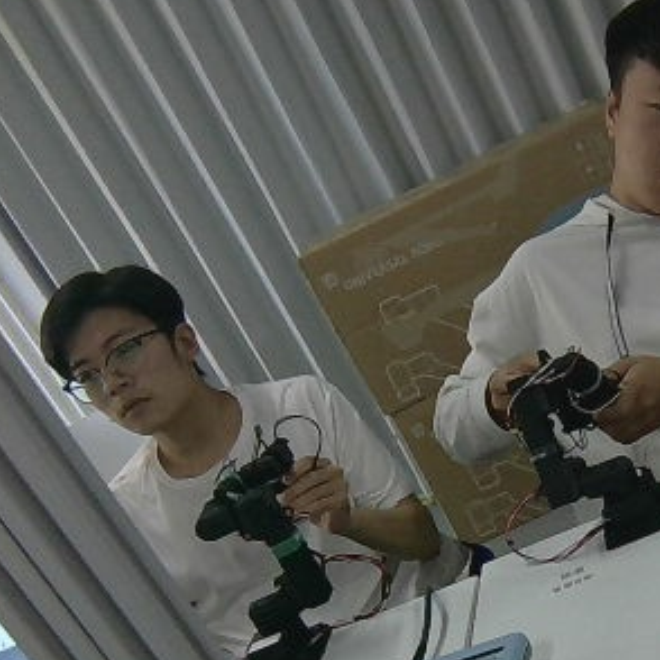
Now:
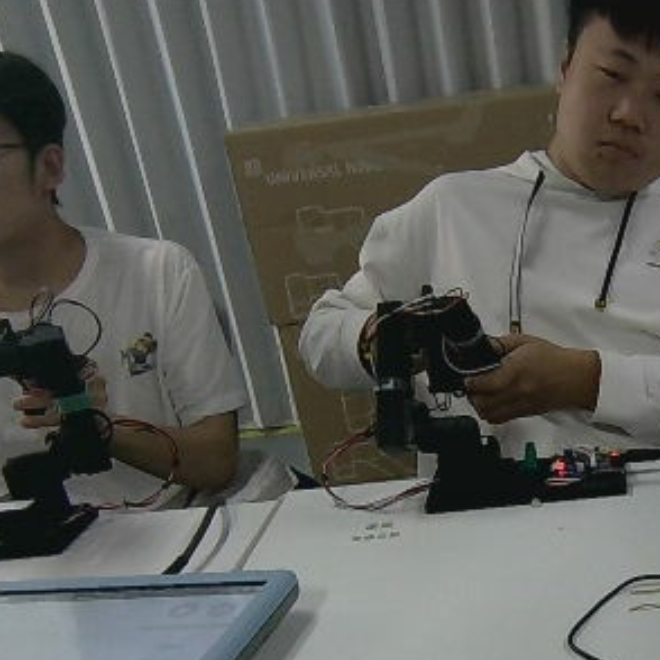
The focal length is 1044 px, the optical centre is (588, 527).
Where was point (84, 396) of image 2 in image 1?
[296, 538]
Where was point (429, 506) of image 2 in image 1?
[608, 543]
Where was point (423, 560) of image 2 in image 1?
[622, 592]
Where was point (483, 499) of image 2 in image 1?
[654, 524]
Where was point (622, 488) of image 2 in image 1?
out of view
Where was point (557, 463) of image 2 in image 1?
out of view
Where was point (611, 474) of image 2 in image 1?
out of view
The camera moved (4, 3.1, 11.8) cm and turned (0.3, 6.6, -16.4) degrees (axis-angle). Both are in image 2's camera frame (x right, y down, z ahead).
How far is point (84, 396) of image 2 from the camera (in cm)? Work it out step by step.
Match in image 1: (296, 538)
Lens distortion: small
Corrected for the turn = (296, 538) rotated by (-0.3, -6.6, 16.4) degrees = (172, 440)
Parallax in x = 172 − 84 = 88 px
Pixels from centre = 172 − 588 = -416 px
Depth = (focal length × move right − pixels from centre × move ahead) / parallax = (1044 × 4 − (-416) × 11.8) / 88 = (4176 − (-4908.8)) / 88 = 9084.8 / 88 = 103.2 cm
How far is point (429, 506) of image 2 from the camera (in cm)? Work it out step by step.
Match in image 1: (608, 543)
Lens distortion: small
Corrected for the turn = (608, 543) rotated by (-0.3, -6.6, 16.4) degrees = (483, 536)
Parallax in x = 483 − 429 = 54 px
Pixels from centre = 483 − 588 = -105 px
Depth = (focal length × move right − pixels from centre × move ahead) / parallax = (1044 × 4 − (-105) × 11.8) / 54 = (4176 − (-1239)) / 54 = 5415 / 54 = 100.3 cm
